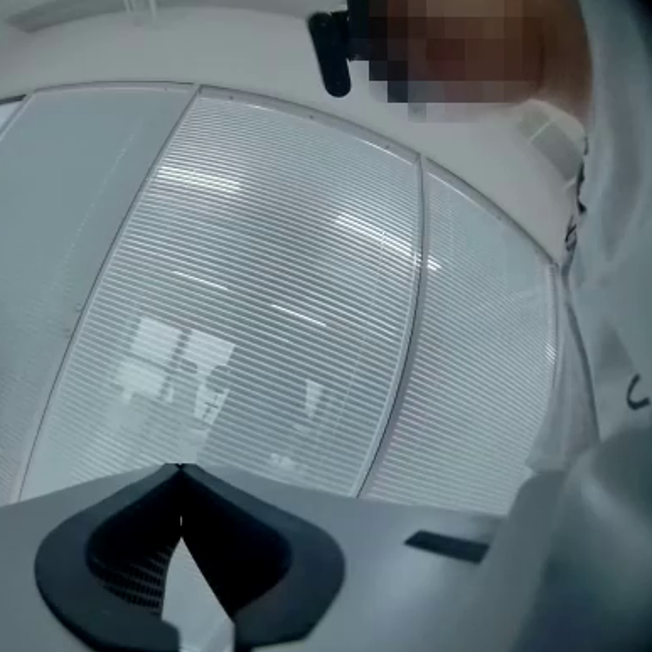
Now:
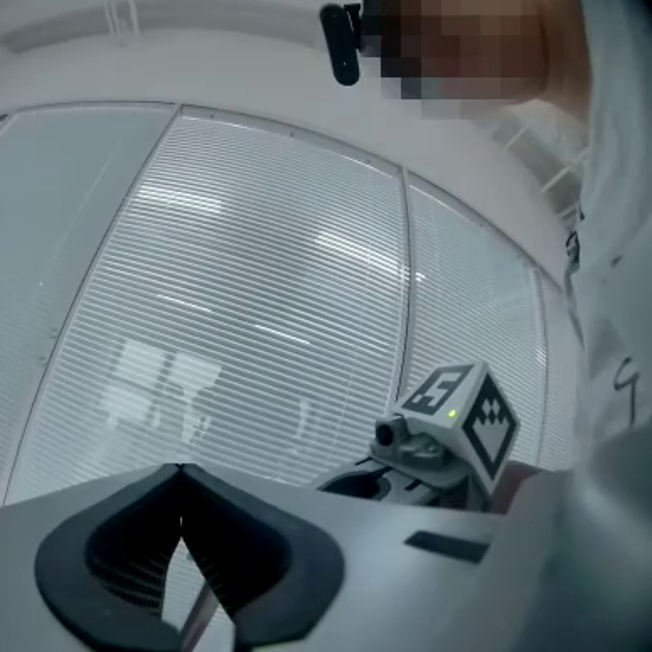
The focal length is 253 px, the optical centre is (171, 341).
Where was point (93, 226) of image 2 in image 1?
[114, 206]
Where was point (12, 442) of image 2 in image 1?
[35, 411]
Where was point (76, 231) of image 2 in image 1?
[97, 211]
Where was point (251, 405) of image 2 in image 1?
[263, 380]
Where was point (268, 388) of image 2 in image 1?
[280, 365]
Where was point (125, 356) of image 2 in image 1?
[140, 335]
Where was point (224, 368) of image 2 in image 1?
[238, 344]
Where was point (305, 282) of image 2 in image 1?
[320, 264]
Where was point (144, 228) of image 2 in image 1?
[163, 208]
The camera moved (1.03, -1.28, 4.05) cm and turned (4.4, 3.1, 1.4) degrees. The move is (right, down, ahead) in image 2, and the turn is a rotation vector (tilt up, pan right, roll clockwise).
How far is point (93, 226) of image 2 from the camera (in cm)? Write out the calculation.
Match in image 1: (114, 206)
Lens distortion: too large to triangulate
Depth by eye ≈ 88.9 cm
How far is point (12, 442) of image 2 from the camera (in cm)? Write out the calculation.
Match in image 1: (35, 411)
Lens distortion: too large to triangulate
Depth by eye ≈ 75.0 cm
